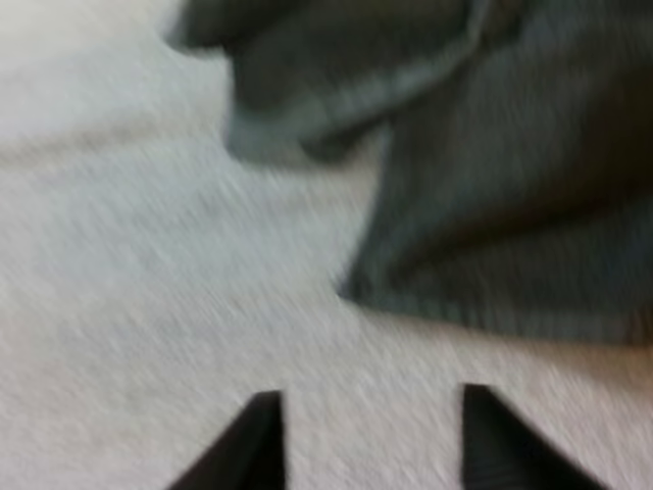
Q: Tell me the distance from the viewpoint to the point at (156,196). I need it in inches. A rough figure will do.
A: 12 inches
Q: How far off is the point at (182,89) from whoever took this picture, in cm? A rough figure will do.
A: 32 centimeters
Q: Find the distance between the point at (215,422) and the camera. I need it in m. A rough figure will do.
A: 0.29 meters
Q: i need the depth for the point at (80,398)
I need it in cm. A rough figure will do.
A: 31 centimeters
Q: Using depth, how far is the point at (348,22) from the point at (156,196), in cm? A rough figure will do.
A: 13 centimeters
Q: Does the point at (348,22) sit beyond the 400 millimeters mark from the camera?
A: nope
